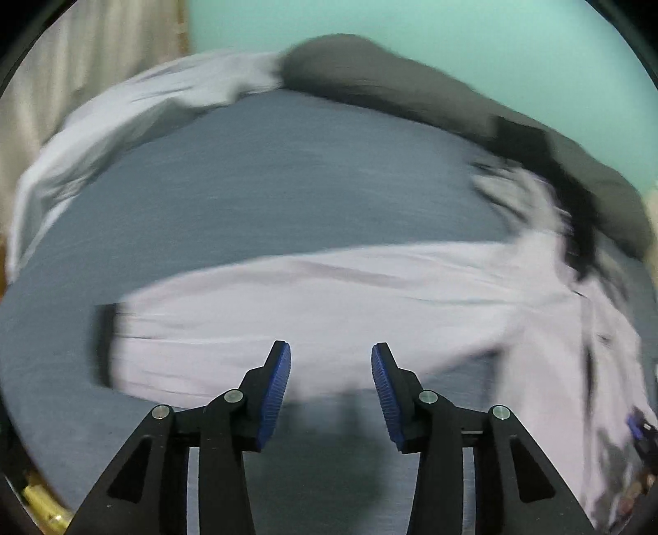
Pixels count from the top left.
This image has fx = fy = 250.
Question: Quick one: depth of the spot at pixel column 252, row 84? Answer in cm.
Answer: Approximately 57.2 centimetres.

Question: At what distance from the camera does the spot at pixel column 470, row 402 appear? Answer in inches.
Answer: Roughly 8.1 inches from the viewpoint.

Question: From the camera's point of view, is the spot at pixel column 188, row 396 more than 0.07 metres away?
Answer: yes

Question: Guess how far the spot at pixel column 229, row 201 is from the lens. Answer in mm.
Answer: Maybe 315 millimetres.

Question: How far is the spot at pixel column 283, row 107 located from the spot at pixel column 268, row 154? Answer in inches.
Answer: roughly 11.4 inches

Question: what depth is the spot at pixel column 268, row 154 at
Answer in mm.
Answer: Depth: 397 millimetres.

